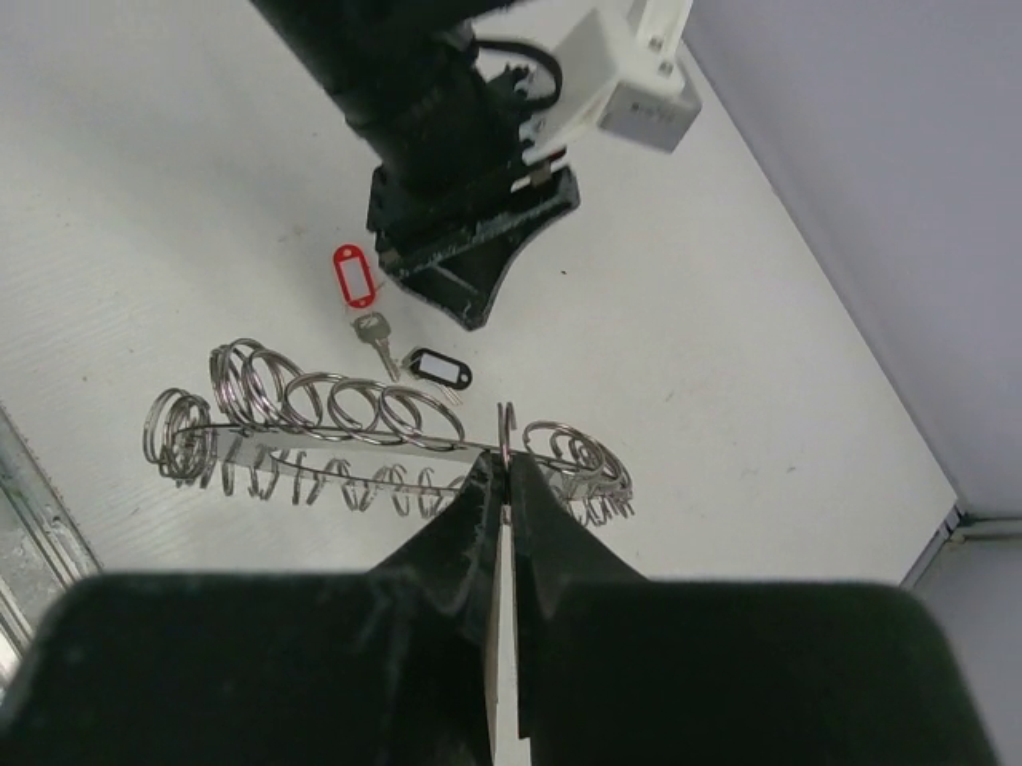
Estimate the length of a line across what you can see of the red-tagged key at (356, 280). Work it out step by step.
Real size ≈ 4.9 cm
Edge pixels: (345, 244), (364, 307)
Size in the image = √((364 − 345)² + (307 − 244)²) = 66 px
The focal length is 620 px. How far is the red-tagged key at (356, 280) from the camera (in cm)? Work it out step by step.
Distance = focal length × real size / size in the image = 620 × 4.9 / 66 = 46.0 cm
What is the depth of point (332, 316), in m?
0.433
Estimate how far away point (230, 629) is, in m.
0.032
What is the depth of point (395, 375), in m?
0.441
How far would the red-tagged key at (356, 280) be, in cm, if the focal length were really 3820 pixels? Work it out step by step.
Distance = focal length × real size / size in the image = 3820 × 4.9 / 66 = 283.6 cm
